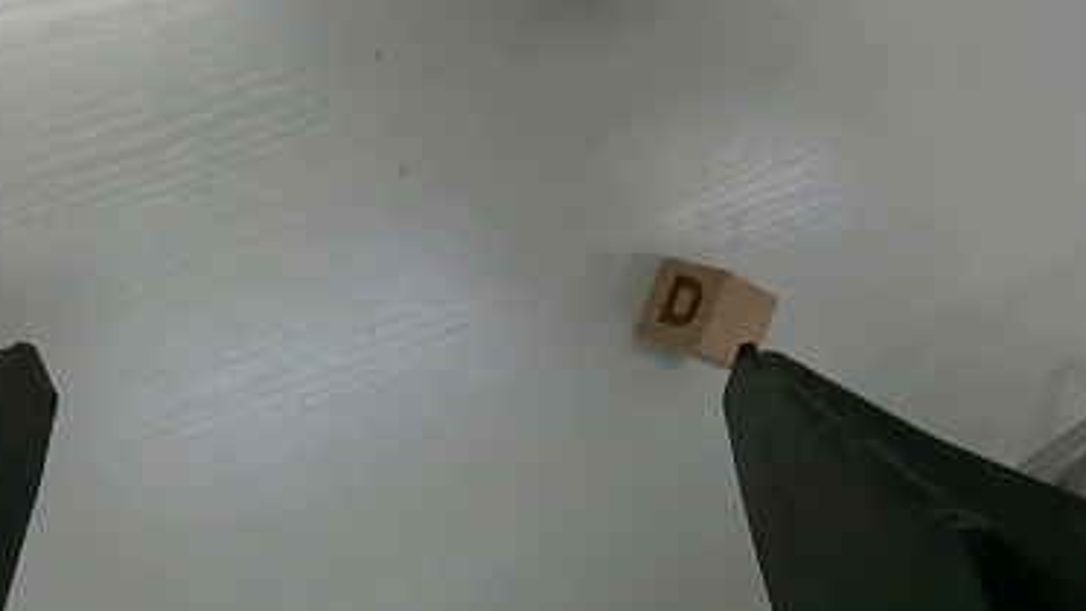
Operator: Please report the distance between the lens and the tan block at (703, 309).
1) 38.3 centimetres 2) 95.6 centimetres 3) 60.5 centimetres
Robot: 1) 38.3 centimetres
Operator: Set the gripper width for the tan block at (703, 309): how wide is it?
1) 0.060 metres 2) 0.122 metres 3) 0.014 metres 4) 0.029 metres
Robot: 4) 0.029 metres
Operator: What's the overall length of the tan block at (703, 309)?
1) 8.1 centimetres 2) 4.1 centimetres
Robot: 2) 4.1 centimetres
